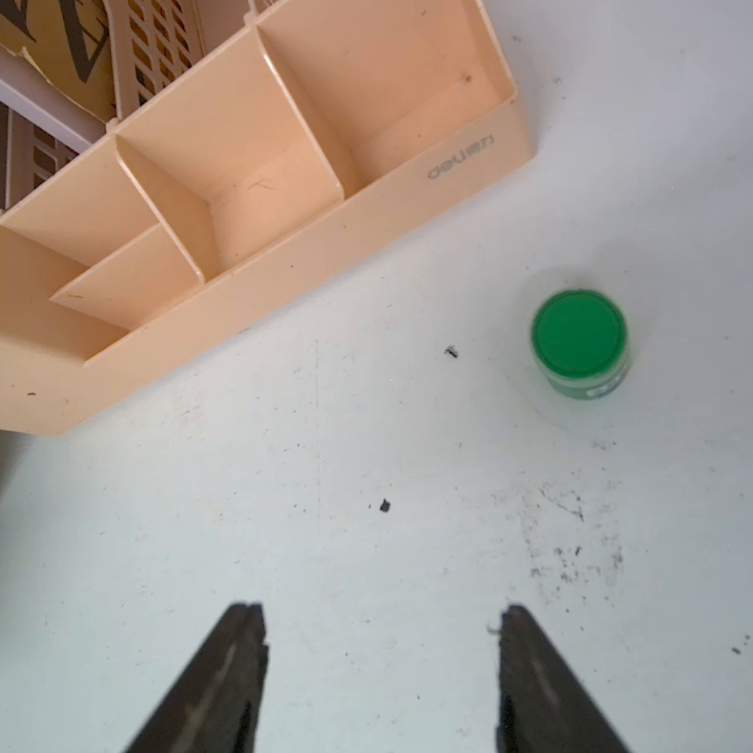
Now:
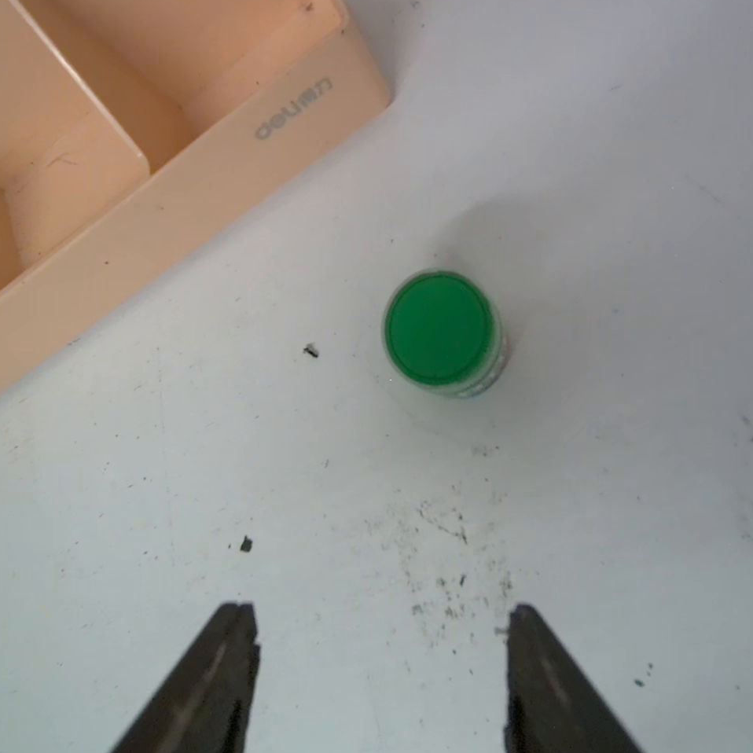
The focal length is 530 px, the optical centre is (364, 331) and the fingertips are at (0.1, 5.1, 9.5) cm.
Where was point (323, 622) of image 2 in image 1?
[450, 576]
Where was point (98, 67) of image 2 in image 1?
[312, 116]
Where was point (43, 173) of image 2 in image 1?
[242, 193]
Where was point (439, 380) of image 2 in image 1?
[578, 374]
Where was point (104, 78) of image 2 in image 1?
[316, 125]
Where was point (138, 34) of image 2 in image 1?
[338, 93]
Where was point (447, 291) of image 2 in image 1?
[589, 305]
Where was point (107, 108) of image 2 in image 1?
[321, 149]
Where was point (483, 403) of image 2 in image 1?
[604, 405]
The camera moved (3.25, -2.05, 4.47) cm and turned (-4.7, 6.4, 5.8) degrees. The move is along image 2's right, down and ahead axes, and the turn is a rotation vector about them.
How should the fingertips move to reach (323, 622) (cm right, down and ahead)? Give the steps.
In image 1: (450, 576)
Lens distortion: small
Without the rotation = (450, 576) rotated by (4.7, -6.4, -5.8) degrees = (409, 516)
Disparity in y = 516 - 622 = -106 px
Pixels from centre = 516 - 331 = 185 px
Depth = (focal length * move down - pixels from centre * move ahead) / disparity = (530 * (-2.05) - 185 * 4.47) / (-106) = (-1086.5 - 826.95) / (-106) = -1913.45 / (-106) = 18.1 cm
Right of the camera ~ -1.4 cm
Down from the camera ~ 9.3 cm
From the fingertips = (right, down, depth) - fingertips = (-1.4, 9.3, 18.1) - (0.1, 5.1, 9.5) = (-1.5, 4.2, 8.6) cm
If I closed now, would that point be between the fingertips? no
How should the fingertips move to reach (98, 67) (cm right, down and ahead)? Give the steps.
In image 1: (312, 116)
Lens distortion: small
Without the rotation = (312, 116) rotated by (4.7, -6.4, -5.8) degrees = (223, 68)
Disparity in x = 223 - 98 = 125 px
Pixels from centre = 223 - 364 = -141 px
Depth = (focal length * move right - pixels from centre * move ahead) / disparity = (530 * 3.25 - (-141) * 4.47) / 125 = (1722.5 - (-630.27)) / 125 = 2352.77 / 125 = 18.8 cm
Right of the camera ~ -9.5 cm
Down from the camera ~ -8.8 cm
From the fingertips = (right, down, depth) - fingertips = (-9.5, -8.8, 18.8) - (0.1, 5.1, 9.5) = (-9.6, -13.9, 9.3) cm
If I closed now, would that point be between the fingertips? no
